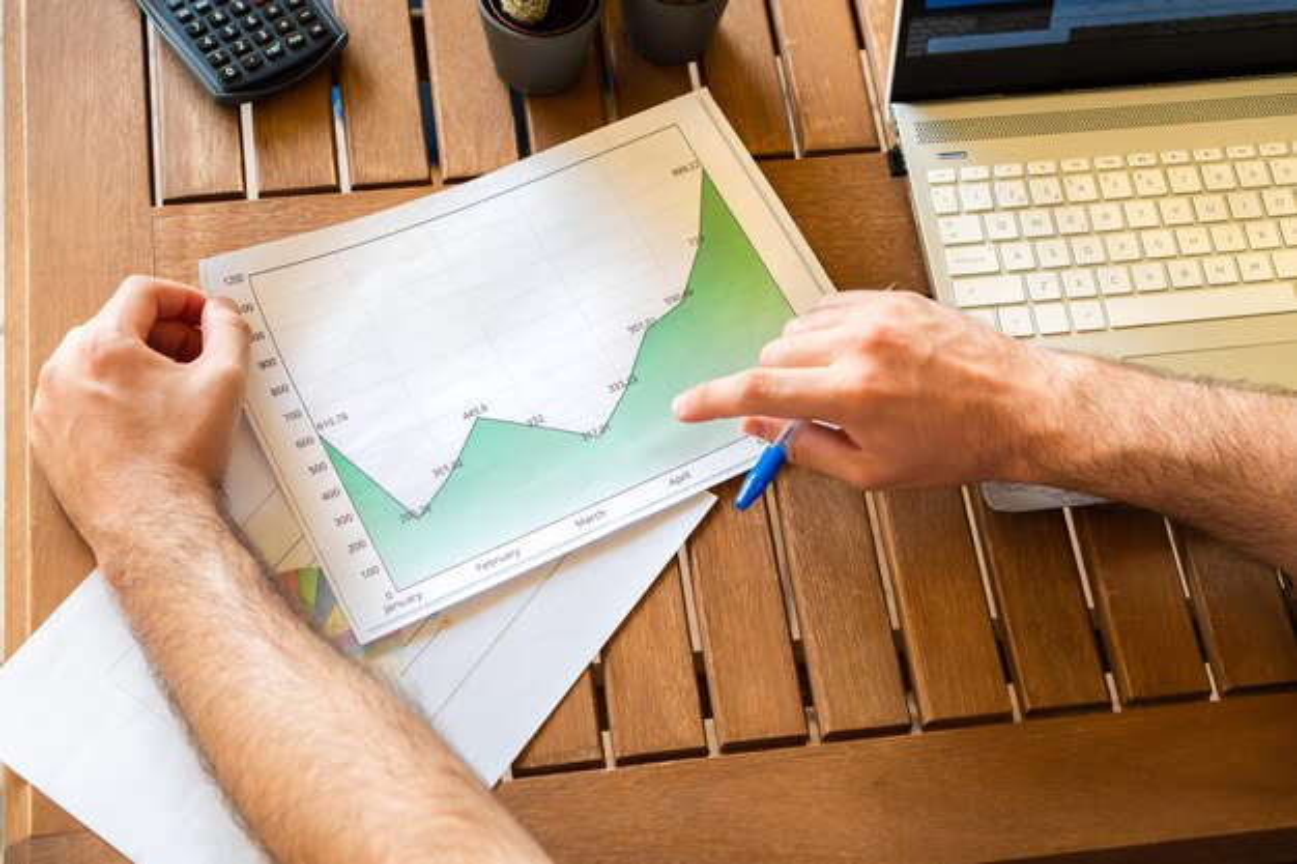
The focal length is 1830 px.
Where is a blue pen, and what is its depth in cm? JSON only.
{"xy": [767, 467], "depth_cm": 95.1}
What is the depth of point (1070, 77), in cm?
104.0
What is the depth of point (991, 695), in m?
0.943
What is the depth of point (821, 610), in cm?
95.4
